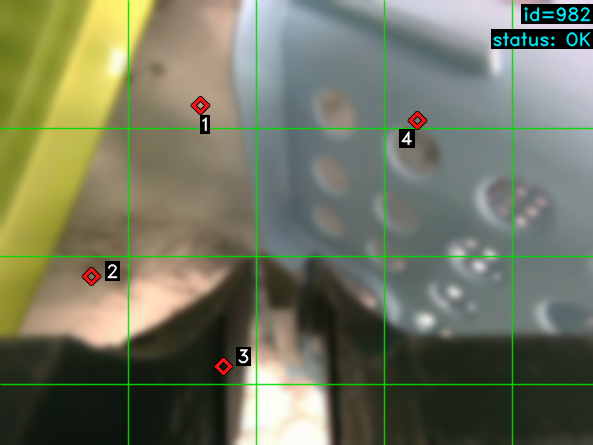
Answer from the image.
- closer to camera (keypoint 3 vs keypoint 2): Keypoint 3
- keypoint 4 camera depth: 0.08 meters
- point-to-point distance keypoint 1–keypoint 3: 0.11 meters
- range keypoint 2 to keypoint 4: 0.14 meters
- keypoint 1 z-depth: 0.15 meters
